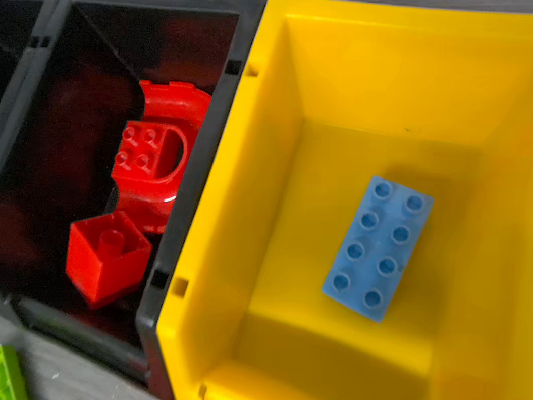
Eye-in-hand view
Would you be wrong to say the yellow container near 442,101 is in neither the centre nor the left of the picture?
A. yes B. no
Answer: B.
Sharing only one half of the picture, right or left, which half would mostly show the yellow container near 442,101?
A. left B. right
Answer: B.
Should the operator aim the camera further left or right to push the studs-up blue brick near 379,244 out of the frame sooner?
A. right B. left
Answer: B.
